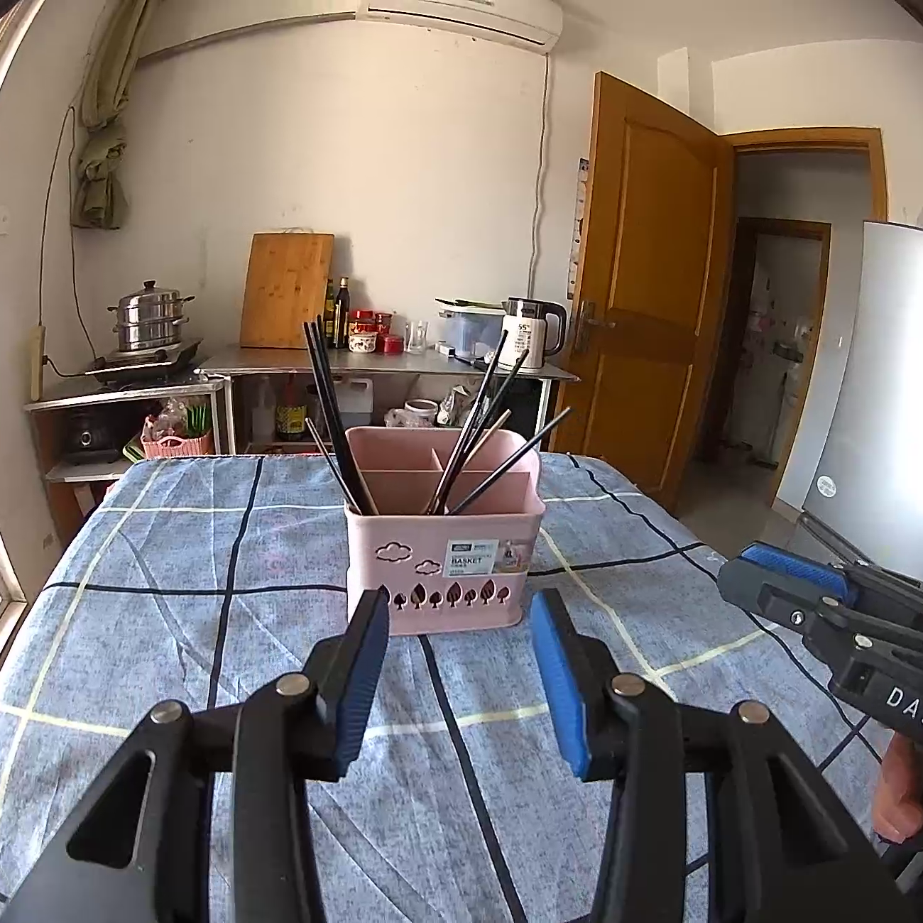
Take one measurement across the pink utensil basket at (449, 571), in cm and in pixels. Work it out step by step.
True size ~ 13.7 cm
Edges: (348, 530), (538, 533)
Size in pixels = sqrt((538 - 348)**2 + (533 - 530)**2) = 190 px
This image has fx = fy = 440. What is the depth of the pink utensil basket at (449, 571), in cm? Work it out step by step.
Distance = focal length * true size / size in pixels = 440 * 13.7 / 190 = 31.7 cm
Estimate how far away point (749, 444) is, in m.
3.243
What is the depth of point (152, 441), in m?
1.069
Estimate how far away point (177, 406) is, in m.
1.113
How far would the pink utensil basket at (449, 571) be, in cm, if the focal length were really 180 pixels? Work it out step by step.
Distance = focal length * true size / size in pixels = 180 * 13.7 / 190 = 13.0 cm
